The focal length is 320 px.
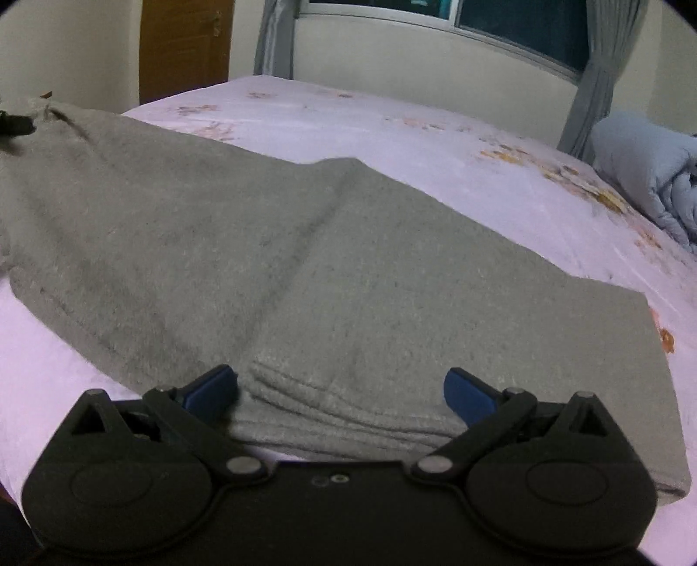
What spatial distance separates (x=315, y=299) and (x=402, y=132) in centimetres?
52.1

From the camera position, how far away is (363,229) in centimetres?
23.9

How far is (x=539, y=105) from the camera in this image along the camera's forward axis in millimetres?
1249

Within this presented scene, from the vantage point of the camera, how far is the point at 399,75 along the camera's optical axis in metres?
1.36

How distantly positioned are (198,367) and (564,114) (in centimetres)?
195.2

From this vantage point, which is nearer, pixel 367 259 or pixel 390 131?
pixel 367 259

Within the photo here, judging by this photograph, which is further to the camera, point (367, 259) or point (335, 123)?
point (335, 123)

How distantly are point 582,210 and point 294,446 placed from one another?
0.58 meters

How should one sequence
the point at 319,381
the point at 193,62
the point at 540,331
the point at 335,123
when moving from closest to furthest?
the point at 319,381
the point at 540,331
the point at 335,123
the point at 193,62

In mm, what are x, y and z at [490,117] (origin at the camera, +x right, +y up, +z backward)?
(768, 941, -1371)

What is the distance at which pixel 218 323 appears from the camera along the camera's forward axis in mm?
158

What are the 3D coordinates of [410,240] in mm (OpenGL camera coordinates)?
(50, 43, -236)

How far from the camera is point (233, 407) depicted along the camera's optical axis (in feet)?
0.38

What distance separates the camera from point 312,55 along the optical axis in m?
1.39

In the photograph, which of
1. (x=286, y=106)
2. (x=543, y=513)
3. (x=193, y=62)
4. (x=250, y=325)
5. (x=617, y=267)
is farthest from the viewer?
(x=193, y=62)

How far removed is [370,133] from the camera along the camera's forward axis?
522mm

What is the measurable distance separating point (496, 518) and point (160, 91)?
8.217 feet

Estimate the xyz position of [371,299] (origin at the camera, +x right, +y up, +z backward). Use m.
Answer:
(0.017, -0.001, -0.192)

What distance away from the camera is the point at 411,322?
7.12 inches

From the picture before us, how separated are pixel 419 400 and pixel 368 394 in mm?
24

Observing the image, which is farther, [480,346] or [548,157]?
[548,157]

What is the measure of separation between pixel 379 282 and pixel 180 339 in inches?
4.82

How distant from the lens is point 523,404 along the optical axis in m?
0.08
